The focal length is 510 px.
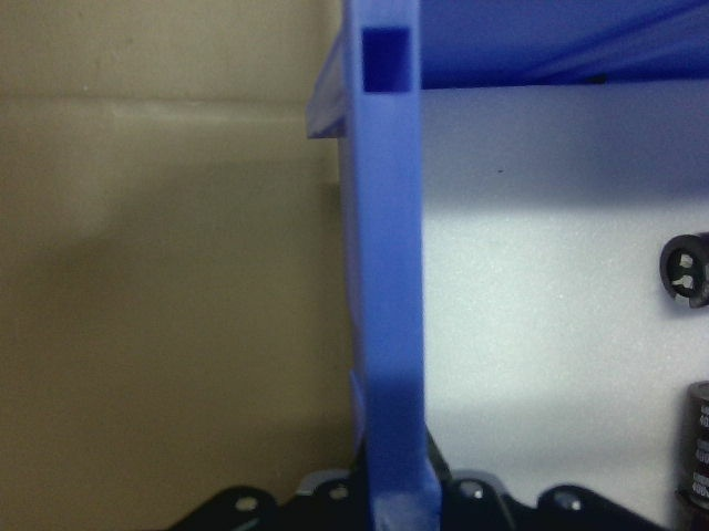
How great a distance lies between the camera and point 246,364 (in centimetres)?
28.5

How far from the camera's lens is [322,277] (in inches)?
11.11

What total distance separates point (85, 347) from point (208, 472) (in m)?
0.098

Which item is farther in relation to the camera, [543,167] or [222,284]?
[222,284]

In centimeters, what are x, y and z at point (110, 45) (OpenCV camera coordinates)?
(-12.4, -10.9, 25.4)

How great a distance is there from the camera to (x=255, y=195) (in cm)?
27.2

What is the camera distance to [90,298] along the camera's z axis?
0.885 feet

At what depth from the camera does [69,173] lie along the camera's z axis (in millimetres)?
259

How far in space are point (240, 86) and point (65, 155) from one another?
0.310ft

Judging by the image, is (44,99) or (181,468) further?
(181,468)

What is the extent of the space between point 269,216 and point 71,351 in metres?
0.128

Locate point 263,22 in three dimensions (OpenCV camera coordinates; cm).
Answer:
(-4.9, -12.4, 26.3)

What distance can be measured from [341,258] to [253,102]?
9.4 centimetres

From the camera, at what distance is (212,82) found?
0.861ft

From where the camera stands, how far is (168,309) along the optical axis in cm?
27.5

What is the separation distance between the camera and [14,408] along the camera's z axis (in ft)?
0.904
